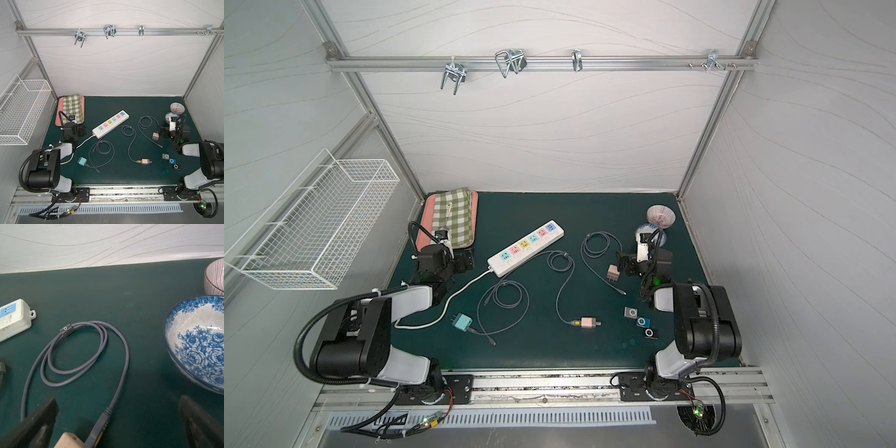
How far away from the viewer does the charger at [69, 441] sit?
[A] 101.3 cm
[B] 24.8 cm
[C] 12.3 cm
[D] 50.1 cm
[C]
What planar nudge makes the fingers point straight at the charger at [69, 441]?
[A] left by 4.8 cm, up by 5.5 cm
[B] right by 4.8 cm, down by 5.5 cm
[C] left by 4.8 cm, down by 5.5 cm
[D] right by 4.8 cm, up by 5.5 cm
[C]
